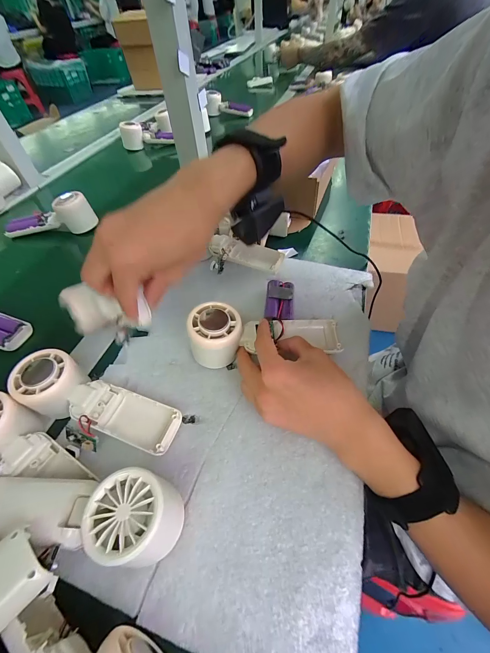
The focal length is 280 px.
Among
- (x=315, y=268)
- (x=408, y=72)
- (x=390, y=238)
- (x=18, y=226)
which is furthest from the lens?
(x=390, y=238)

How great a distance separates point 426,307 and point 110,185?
0.84 metres

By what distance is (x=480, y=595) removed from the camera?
21.0 centimetres

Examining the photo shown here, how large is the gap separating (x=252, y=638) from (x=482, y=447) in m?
0.21

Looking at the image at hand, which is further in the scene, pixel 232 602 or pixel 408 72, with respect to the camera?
pixel 408 72

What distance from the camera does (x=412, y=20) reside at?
964 millimetres

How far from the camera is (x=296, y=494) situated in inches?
9.08

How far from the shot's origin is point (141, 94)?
3.790ft

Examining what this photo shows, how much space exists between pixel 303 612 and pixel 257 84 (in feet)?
5.19

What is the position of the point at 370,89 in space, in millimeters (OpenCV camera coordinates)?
(116, -219, 257)

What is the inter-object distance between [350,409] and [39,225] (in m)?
0.59

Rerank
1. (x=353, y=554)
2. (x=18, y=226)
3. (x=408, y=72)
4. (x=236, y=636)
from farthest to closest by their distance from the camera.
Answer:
(x=18, y=226), (x=408, y=72), (x=353, y=554), (x=236, y=636)

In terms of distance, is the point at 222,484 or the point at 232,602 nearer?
the point at 232,602

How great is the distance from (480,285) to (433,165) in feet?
0.37

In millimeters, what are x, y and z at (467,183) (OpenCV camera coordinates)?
(171, -110, 214)

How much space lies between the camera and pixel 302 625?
0.19m

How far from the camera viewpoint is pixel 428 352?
0.28 m

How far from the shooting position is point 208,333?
27.6 centimetres

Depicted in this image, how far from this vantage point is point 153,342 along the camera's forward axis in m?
0.34

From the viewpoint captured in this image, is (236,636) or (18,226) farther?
(18,226)

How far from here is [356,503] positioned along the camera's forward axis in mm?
227

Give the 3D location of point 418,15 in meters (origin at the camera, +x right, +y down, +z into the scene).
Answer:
(0.601, -1.074, 0.959)

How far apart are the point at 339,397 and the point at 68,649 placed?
0.768ft
